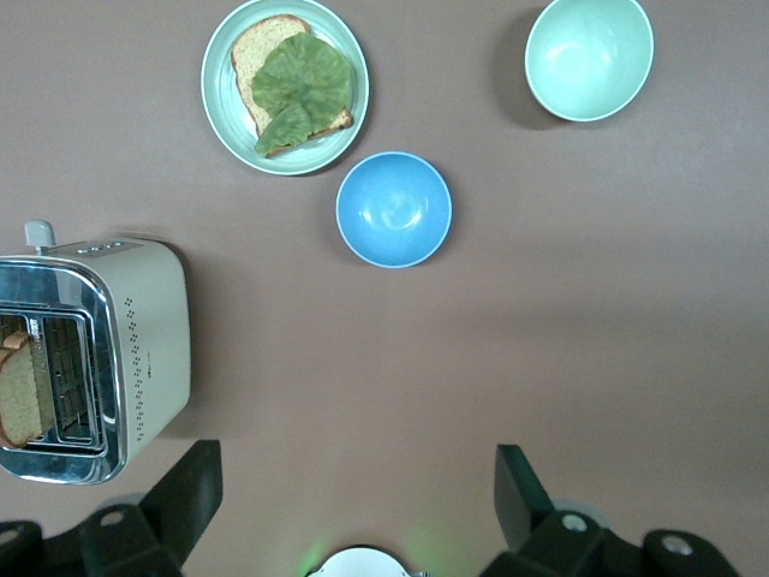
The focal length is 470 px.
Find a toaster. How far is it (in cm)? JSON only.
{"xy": [100, 305], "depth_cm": 45.5}
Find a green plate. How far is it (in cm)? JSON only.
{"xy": [231, 120], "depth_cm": 56.9}
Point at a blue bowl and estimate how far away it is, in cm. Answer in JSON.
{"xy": [393, 201], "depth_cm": 58.3}
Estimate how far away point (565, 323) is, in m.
0.62
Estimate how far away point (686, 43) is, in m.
0.54
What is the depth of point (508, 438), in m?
0.66
